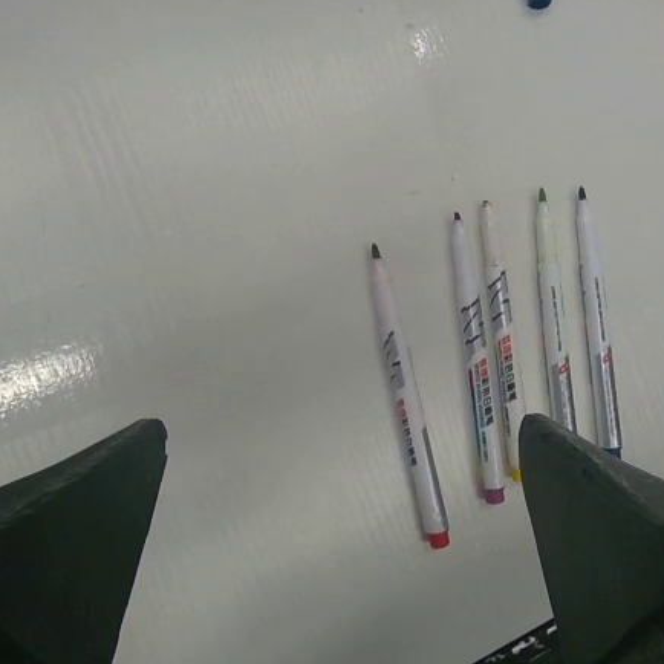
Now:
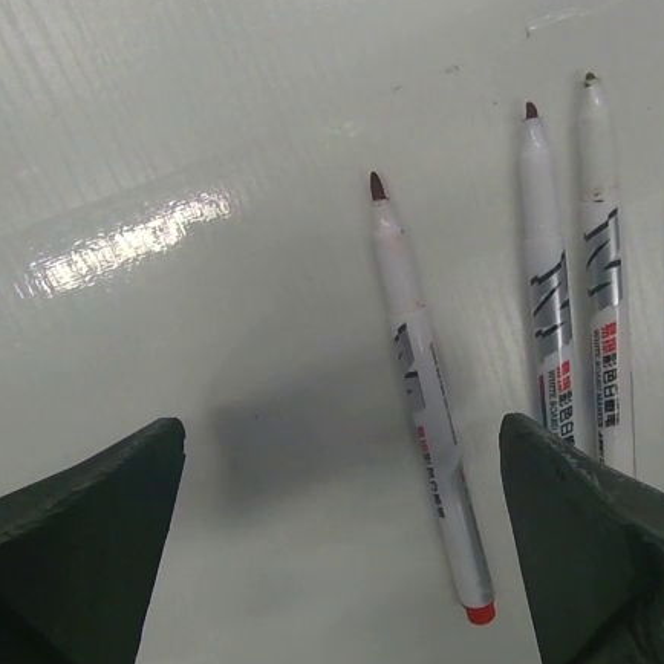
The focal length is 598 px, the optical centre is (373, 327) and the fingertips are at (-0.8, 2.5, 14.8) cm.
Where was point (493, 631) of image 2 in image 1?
[447, 553]
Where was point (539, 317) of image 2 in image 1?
[467, 332]
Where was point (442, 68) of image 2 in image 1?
[409, 192]
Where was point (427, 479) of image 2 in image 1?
[404, 438]
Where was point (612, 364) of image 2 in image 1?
[509, 361]
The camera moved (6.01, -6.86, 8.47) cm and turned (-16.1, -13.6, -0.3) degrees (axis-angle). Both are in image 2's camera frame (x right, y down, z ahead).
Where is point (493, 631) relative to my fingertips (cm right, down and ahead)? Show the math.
In image 1: (447, 553)
Lens distortion: small
Corrected for the turn = (447, 553) rotated by (16.1, 13.6, 0.3) degrees = (589, 383)
Parallax in y = 383 - 631 = -248 px
Pixels from centre = 383 - 327 = 56 px
Depth = (focal length × move down - pixels from centre × move ahead) / parallax = (598 × (-6.86) - 56 × 8.47) / (-248) = (-4102.28 - 474.32) / (-248) = -4576.6 / (-248) = 18.5 cm
Right of the camera = (x - centre x) × depth / focal length = (493 - 373) × 18.5 / 598 = 3.7 cm
Down from the camera = (y - centre y) × depth / focal length = (631 - 327) × 18.5 / 598 = 9.4 cm
From the fingertips = (right, down, depth) - fingertips = (3.7, 9.4, 18.5) - (-0.8, 2.5, 14.8) = (4.5, 6.9, 3.7) cm
Between the fingers? no
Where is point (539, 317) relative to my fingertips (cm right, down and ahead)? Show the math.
In image 1: (467, 332)
Lens distortion: small
Corrected for the turn = (467, 332) rotated by (16.1, 13.6, 0.3) degrees = (630, 154)
Parallax in y = 154 - 317 = -163 px
Pixels from centre = 154 - 327 = -173 px
Depth = (focal length × move down - pixels from centre × move ahead) / parallax = (598 × (-6.86) - (-173) × 8.47) / (-163) = (-4102.28 - (-1465.31)) / (-163) = -2636.97 / (-163) = 16.2 cm
Right of the camera = (x - centre x) × depth / focal length = (539 - 373) × 16.2 / 598 = 4.5 cm
Down from the camera = (y - centre y) × depth / focal length = (317 - 327) × 16.2 / 598 = -0.3 cm
From the fingertips = (right, down, depth) - fingertips = (4.5, -0.3, 16.2) - (-0.8, 2.5, 14.8) = (5.3, -2.8, 1.4) cm
Between the fingers? no
